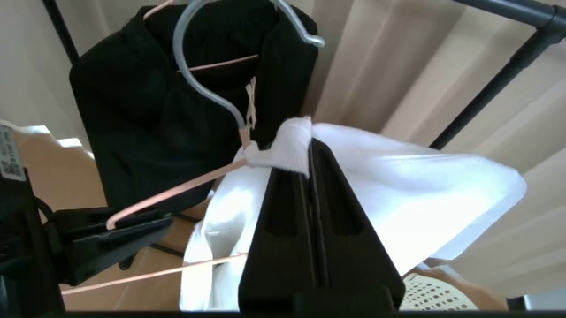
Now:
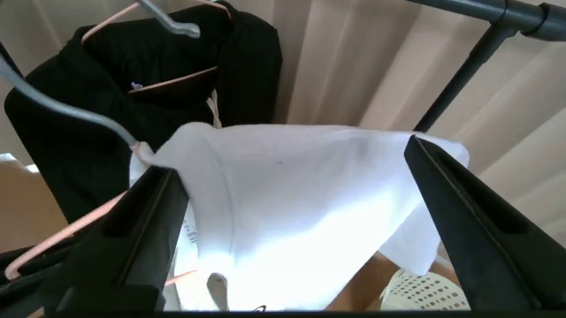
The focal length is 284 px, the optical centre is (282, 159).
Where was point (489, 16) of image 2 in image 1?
[536, 21]
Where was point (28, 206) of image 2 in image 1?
[57, 178]
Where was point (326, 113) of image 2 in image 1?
[354, 111]
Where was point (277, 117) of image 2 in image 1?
[305, 110]
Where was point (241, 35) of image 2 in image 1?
[284, 27]
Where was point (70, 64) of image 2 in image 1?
[131, 39]
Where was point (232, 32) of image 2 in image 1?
[276, 23]
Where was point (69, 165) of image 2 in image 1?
[116, 135]
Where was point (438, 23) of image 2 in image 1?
[477, 28]
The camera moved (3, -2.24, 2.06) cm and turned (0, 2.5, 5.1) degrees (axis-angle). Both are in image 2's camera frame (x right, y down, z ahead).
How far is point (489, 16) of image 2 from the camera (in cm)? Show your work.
In image 1: (536, 21)
Lens distortion: small
Without the rotation = (536, 21) rotated by (0, -2.5, -5.1) degrees = (502, 5)
Parallax in x = 502 − 489 = 13 px
Pixels from centre = 502 − 282 = 220 px
Depth = (focal length × move right − pixels from centre × move ahead) / parallax = (284 × 3 − 220 × 2.06) / 13 = (852 − 453.2) / 13 = 398.8 / 13 = 30.7 cm
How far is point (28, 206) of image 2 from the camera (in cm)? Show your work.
In image 1: (57, 178)
Lens distortion: too large to triangulate
Depth by eye ≈ 120.3 cm
